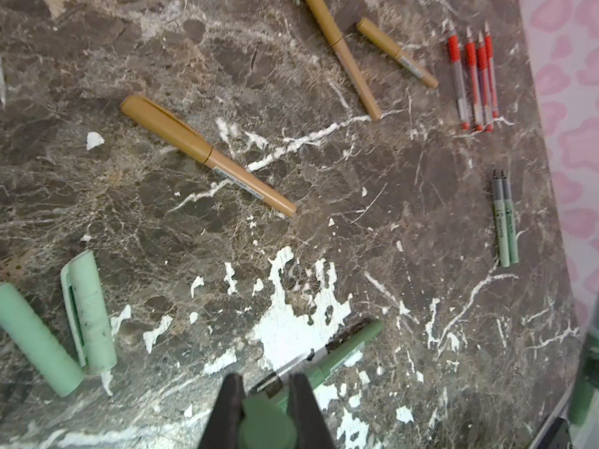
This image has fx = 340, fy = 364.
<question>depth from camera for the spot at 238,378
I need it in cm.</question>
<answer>9.3 cm</answer>
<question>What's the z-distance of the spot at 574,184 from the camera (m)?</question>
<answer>0.693 m</answer>
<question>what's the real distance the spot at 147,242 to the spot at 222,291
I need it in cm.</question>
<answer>5.9 cm</answer>
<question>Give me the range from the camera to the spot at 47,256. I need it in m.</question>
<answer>0.167 m</answer>
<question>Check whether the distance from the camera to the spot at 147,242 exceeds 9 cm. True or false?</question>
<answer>true</answer>
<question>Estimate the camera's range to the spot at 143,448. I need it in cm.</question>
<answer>19.5 cm</answer>
